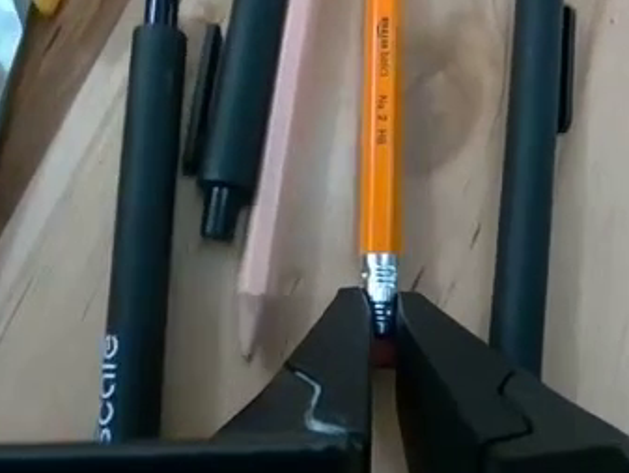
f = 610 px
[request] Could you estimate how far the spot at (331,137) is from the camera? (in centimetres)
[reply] Approximately 12.1 centimetres
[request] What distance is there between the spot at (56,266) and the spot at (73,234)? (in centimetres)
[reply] Approximately 0.6 centimetres
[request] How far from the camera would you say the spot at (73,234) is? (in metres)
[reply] Approximately 0.112 metres
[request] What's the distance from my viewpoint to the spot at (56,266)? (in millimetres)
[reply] Approximately 111 millimetres
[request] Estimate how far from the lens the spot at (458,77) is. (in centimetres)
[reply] Approximately 12.7 centimetres
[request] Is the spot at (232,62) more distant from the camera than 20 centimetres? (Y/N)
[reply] N
